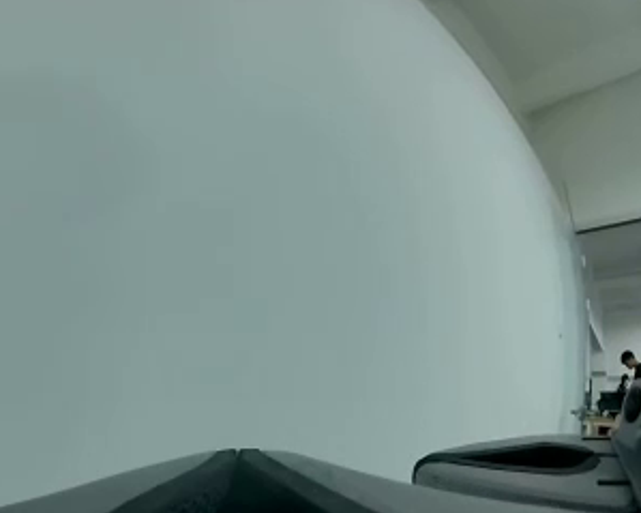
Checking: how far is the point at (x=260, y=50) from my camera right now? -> I'd say 20.8 in.
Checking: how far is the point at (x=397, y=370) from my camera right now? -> I'd say 23.5 in.
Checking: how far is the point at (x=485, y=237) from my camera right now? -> I'd say 41.9 in.
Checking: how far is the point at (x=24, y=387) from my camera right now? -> I'd say 8.2 in.
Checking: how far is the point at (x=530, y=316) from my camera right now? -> I'd say 54.3 in.
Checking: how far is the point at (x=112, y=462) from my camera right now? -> I'd say 9.9 in.
